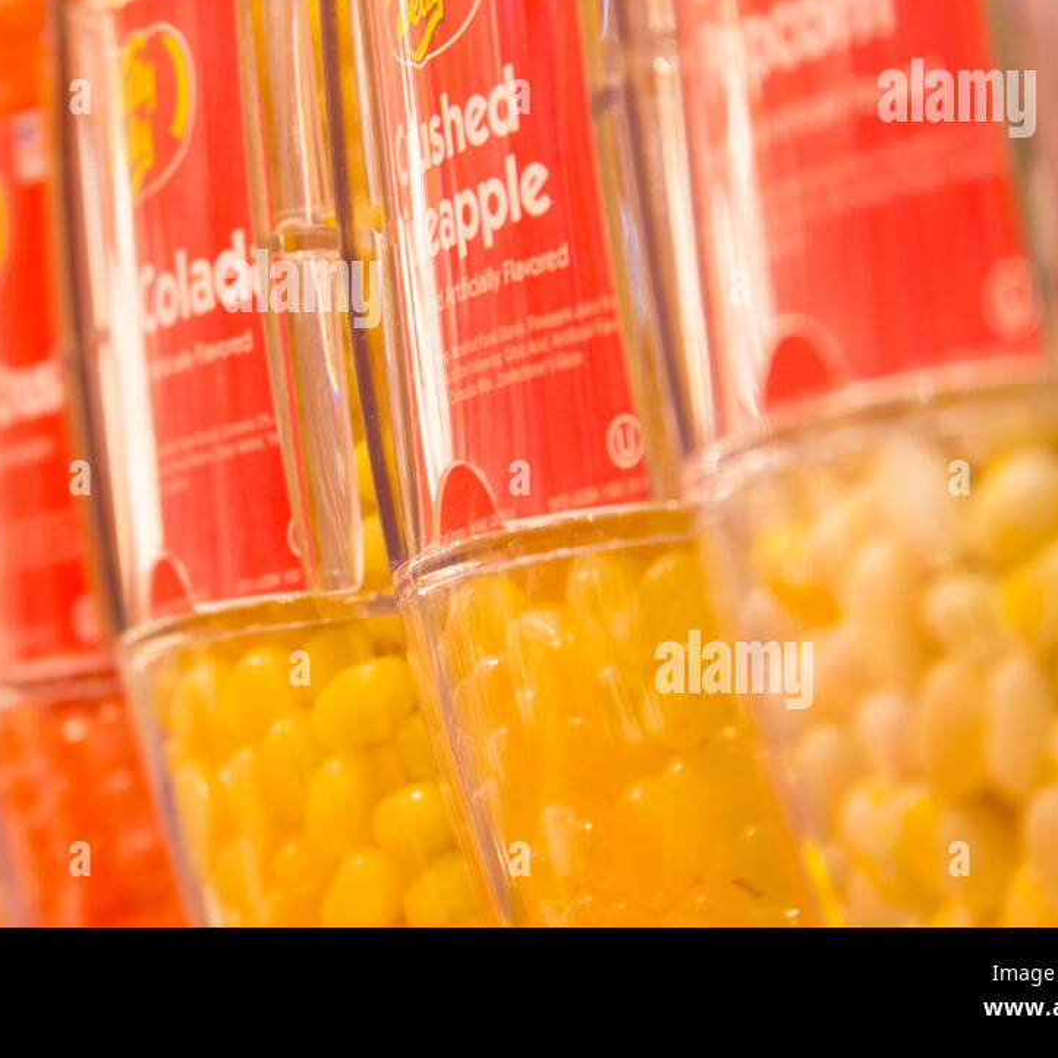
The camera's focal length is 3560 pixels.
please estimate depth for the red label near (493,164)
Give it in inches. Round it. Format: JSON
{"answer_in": 18}
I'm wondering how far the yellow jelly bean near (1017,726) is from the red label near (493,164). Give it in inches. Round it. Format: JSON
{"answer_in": 4}
